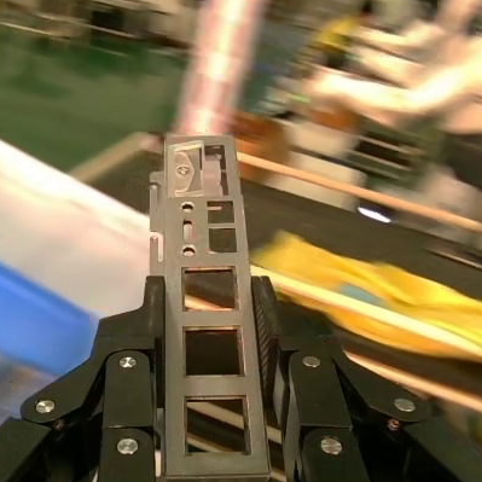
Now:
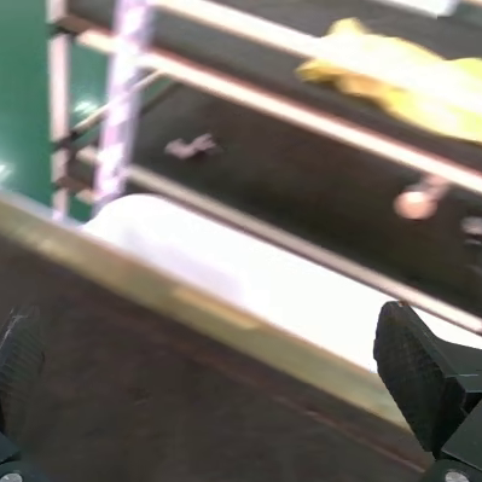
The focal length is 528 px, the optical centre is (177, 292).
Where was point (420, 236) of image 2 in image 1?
hidden
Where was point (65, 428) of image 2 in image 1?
out of view
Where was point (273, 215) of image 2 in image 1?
hidden
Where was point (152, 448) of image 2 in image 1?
out of view
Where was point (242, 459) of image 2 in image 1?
out of view
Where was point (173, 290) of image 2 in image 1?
out of view
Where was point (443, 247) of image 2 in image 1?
hidden
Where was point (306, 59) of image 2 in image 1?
[269, 277]
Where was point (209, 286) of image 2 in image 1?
out of view
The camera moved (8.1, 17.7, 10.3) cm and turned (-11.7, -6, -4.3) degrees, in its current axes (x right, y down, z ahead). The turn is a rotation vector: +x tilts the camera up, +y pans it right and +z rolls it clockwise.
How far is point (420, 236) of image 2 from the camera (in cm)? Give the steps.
In image 1: hidden, so can't triangulate
Depth by eye ~ 111.4 cm
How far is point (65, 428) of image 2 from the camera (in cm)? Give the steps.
In image 1: out of view, so can't triangulate
Depth by eye ~ 35.2 cm
